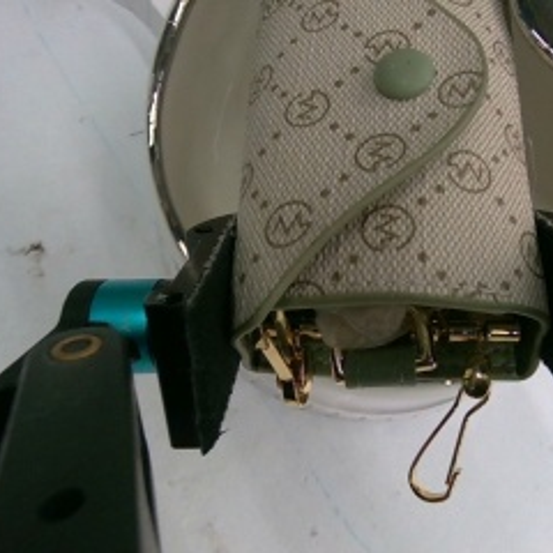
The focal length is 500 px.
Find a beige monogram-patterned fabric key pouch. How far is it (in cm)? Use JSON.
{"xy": [388, 254], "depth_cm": 8.5}
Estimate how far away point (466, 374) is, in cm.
9.3
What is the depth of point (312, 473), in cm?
18.0
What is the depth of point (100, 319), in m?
0.08
